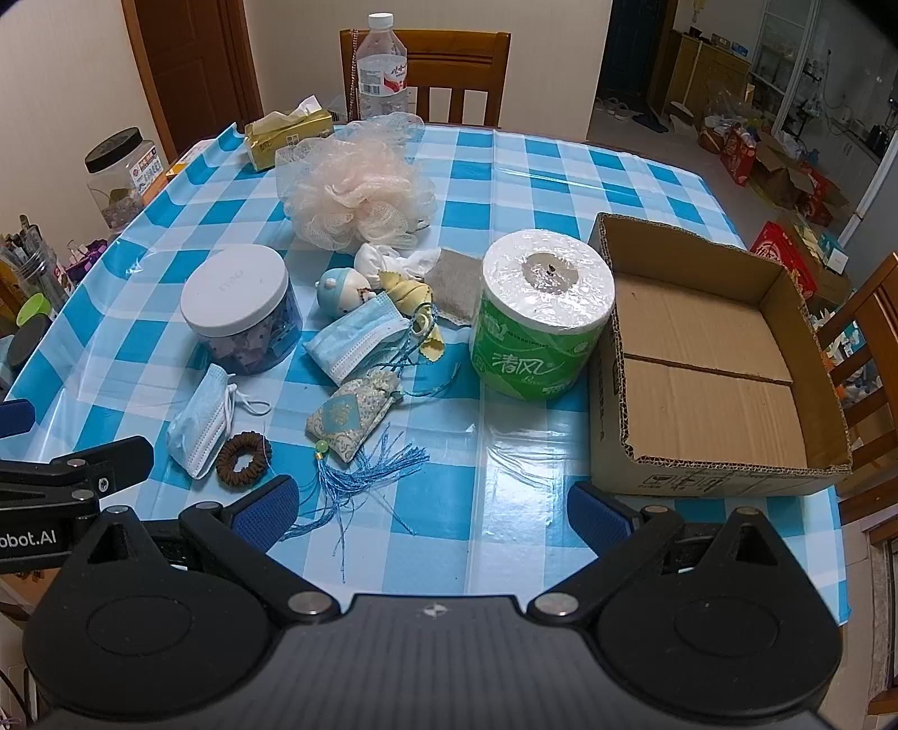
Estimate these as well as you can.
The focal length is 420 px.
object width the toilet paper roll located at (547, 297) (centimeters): 8.8
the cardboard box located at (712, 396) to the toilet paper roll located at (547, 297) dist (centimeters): 20.3
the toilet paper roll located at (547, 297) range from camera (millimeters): 266
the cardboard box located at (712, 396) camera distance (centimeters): 32.5
